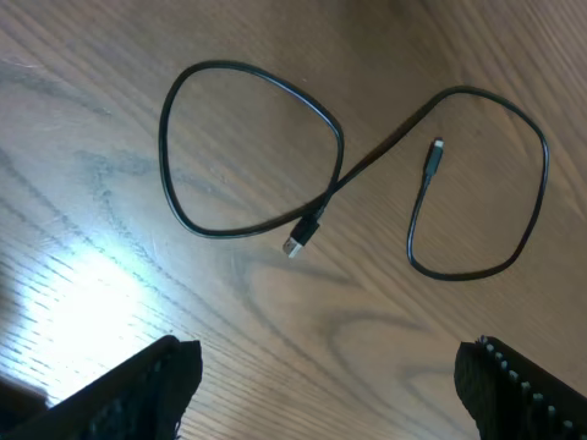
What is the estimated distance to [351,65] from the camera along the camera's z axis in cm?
28.9

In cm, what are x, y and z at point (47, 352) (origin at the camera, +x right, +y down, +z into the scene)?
(-16.9, 9.1, 28.8)

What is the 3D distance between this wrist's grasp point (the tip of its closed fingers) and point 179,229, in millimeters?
214

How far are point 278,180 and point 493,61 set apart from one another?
0.669ft

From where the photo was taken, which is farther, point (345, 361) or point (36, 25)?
point (345, 361)

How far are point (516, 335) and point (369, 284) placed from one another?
180 millimetres

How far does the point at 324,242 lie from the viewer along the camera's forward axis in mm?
315

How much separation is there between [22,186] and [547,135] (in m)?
0.41

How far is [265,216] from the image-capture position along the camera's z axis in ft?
0.98

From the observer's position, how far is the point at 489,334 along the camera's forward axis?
0.37m

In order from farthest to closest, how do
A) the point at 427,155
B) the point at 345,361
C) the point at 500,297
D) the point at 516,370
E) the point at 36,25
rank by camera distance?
the point at 500,297 > the point at 345,361 > the point at 427,155 > the point at 36,25 > the point at 516,370

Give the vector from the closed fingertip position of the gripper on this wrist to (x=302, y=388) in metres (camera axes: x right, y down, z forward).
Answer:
(0.000, 0.110, 0.245)

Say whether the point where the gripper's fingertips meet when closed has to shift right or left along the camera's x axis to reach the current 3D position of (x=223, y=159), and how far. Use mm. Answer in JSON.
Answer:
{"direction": "left", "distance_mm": 57}

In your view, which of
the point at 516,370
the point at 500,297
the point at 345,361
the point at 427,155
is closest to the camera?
the point at 516,370

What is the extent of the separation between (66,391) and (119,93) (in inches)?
8.34

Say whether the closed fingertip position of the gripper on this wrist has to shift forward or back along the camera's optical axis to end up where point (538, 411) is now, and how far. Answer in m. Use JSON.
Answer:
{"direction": "back", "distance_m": 0.030}

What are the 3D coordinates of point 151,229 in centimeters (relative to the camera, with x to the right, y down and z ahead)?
(-9.7, 0.6, 28.4)

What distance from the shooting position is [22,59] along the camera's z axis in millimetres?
248

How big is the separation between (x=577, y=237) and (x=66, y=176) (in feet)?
1.46

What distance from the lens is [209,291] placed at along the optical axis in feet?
0.99

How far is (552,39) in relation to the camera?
0.32 m

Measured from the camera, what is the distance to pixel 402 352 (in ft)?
1.16

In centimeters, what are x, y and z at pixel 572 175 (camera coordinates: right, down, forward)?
(26.8, -4.3, 35.5)

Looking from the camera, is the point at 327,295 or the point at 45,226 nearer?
the point at 45,226

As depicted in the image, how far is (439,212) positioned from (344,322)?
124mm

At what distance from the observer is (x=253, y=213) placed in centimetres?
29.7
